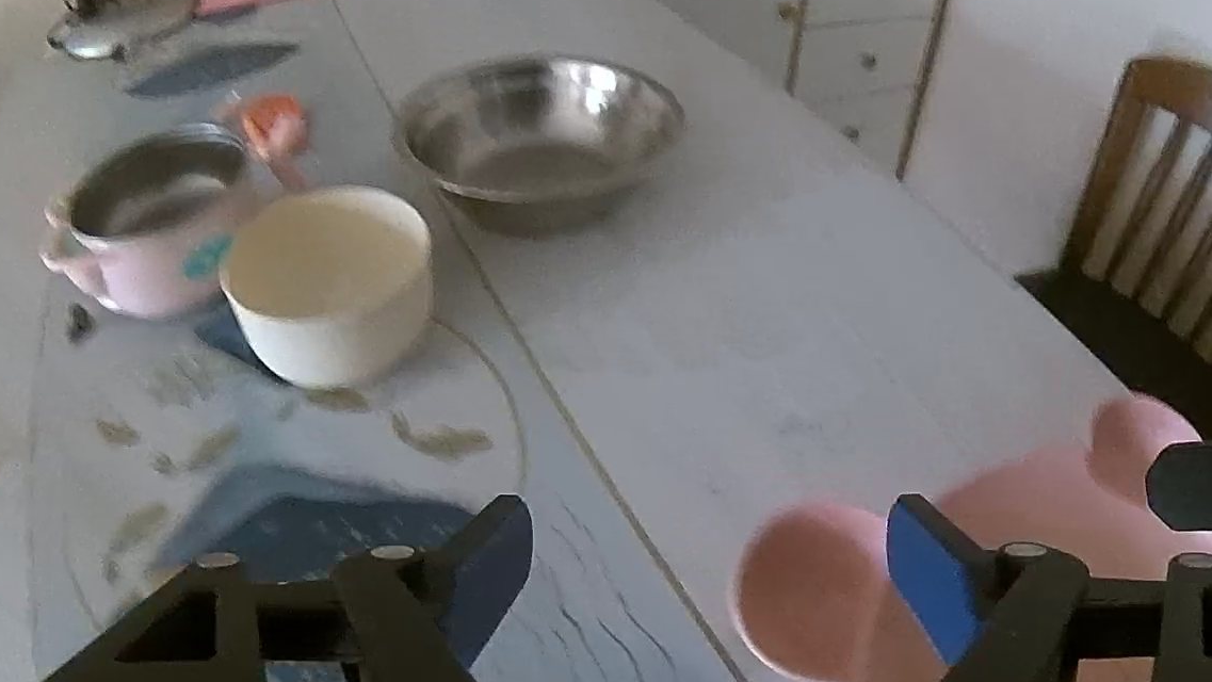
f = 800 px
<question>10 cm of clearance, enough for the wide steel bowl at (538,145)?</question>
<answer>No.</answer>
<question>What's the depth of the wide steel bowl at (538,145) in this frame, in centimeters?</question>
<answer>Approximately 54.8 cm.</answer>
